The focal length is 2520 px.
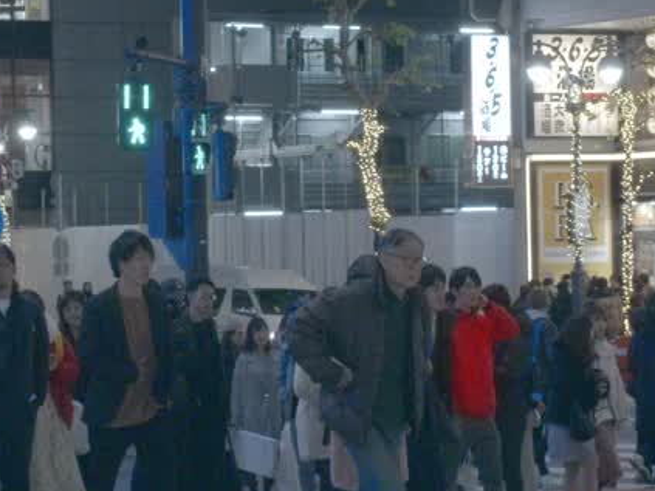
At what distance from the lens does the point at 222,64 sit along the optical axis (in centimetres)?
7507

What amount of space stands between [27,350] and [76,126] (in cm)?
5740

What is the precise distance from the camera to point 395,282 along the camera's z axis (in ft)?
41.7

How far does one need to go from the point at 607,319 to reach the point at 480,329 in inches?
162

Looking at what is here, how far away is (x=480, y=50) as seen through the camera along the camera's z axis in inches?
2190

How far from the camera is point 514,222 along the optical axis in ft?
168

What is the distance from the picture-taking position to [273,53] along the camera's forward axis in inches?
2978

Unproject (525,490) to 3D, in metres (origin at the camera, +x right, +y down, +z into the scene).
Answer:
(1.55, 1.91, 19.69)

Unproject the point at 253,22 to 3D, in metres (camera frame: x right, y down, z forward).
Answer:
(-2.22, -6.65, 75.69)

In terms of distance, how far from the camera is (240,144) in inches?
2942

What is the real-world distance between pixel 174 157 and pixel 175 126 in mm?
1257

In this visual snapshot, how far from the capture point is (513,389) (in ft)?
58.7

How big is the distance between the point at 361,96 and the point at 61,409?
41748 millimetres

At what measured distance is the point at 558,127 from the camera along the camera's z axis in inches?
2205

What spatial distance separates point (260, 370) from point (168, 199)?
3.99 m

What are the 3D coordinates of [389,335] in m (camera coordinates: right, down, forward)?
(0.31, 0.45, 12.70)

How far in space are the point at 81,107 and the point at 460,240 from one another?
24.6 metres

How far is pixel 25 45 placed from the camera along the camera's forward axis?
2820 inches
